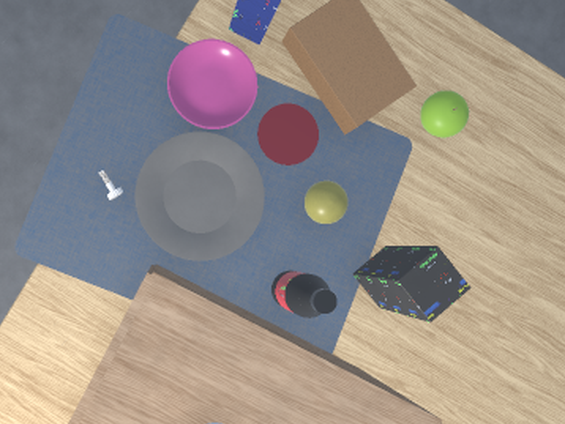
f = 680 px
Camera-to-point at (409,309) range? No need to be exact.
Answer:
93 centimetres
Could you estimate how far the bowl at (212,84) is from the camera? No need to be exact.
Answer:
106 centimetres
Tell me the distance from the viewpoint to the plate at (199,196). No need to be exact.
Answer:
104 centimetres
what's the gap in depth from the point at (209,366) to the point at (333,11)
No need to be exact.
Answer:
30 centimetres
Which has the larger depth value, the point at (548,14) or the point at (272,155)?
Answer:
the point at (548,14)
